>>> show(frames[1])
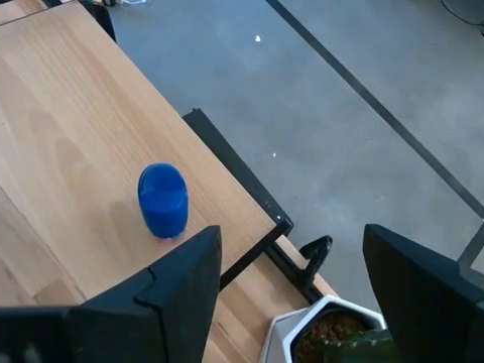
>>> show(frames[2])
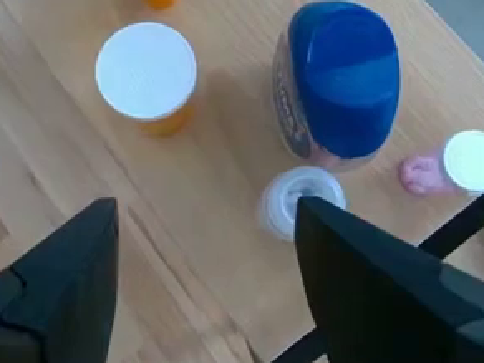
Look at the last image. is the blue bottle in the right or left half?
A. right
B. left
A.
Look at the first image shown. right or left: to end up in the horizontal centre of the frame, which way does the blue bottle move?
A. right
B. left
A.
